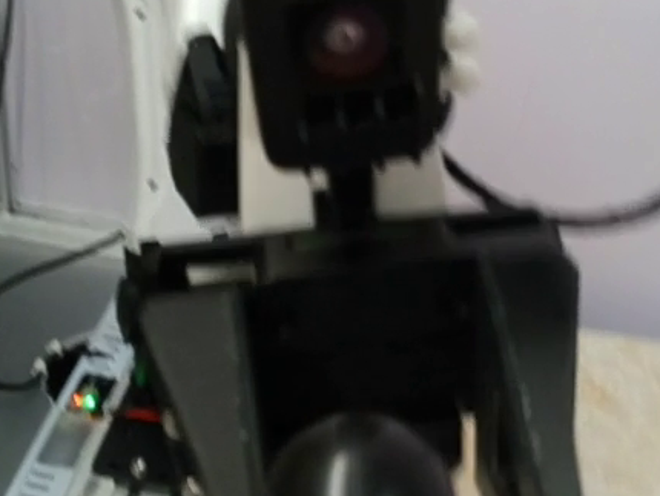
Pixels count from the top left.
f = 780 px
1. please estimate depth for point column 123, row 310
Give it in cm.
55.6 centimeters
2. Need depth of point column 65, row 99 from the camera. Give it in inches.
28.5 inches
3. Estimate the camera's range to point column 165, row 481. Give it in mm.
519 millimeters
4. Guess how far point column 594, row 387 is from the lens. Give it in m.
0.667 meters
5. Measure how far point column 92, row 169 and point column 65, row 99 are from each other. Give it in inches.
3.0 inches
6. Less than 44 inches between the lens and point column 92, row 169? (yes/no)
yes
